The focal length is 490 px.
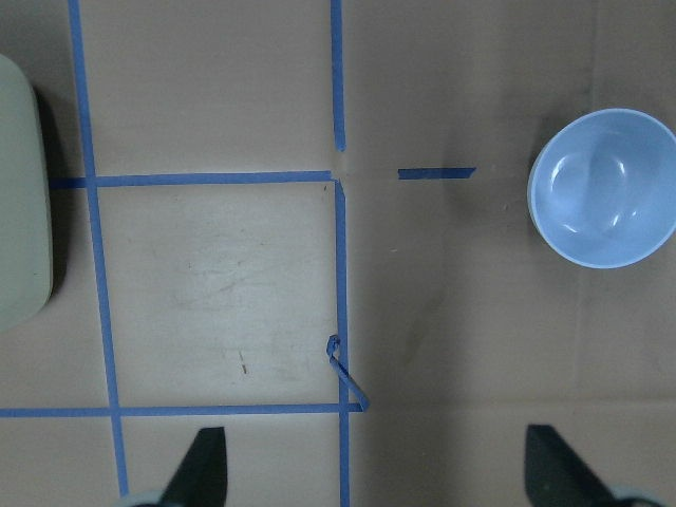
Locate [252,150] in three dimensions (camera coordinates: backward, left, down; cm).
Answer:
(-46.4, 8.5, -9.7)

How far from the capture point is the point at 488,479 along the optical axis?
0.523 m

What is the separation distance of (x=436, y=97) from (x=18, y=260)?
0.404 meters

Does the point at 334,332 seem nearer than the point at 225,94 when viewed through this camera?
No

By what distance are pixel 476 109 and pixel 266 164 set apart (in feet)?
0.671

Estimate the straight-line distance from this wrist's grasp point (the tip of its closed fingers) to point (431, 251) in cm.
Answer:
33.4

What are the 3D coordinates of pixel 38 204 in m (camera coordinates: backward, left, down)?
(-0.444, 0.277, -0.044)

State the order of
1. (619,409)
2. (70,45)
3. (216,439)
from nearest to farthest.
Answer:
(216,439)
(70,45)
(619,409)

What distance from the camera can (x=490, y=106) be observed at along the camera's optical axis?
45.7 centimetres

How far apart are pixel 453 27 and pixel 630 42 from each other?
16.3cm

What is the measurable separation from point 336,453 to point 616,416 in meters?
0.296

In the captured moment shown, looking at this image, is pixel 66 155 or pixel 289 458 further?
pixel 289 458

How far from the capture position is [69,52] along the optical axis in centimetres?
45.0

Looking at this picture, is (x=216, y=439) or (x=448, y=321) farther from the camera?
(x=448, y=321)

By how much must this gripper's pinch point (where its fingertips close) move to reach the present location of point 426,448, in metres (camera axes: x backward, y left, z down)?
(-0.357, -0.077, 0.149)

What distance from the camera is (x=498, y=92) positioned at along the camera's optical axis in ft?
1.491

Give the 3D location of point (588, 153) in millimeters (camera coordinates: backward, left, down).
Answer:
(-458, -231, -93)

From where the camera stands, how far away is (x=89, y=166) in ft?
1.536

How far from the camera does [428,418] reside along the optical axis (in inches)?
20.13

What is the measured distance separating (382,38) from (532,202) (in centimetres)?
20.0

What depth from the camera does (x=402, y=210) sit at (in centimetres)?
47.3

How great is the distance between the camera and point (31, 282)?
1.471 ft

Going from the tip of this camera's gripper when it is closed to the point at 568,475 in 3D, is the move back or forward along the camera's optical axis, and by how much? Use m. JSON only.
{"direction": "back", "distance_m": 0.043}

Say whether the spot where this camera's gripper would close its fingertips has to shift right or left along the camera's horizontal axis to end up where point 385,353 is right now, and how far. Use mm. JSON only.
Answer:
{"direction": "right", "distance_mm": 32}

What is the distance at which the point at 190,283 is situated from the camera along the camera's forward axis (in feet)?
1.598

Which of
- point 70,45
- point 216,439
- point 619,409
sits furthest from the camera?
point 619,409

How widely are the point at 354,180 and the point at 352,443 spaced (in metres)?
0.276
